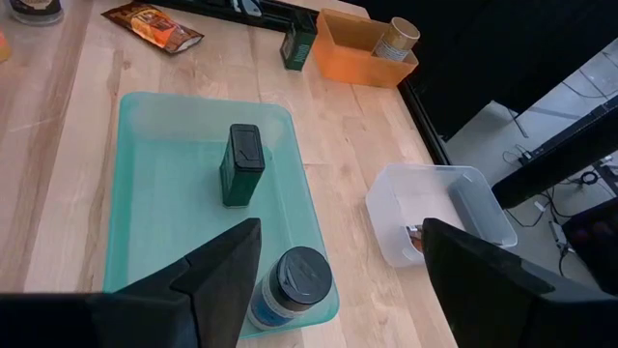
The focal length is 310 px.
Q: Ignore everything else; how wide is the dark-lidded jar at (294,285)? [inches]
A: 1.5
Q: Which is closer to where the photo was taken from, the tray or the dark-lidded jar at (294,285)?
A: dark-lidded jar
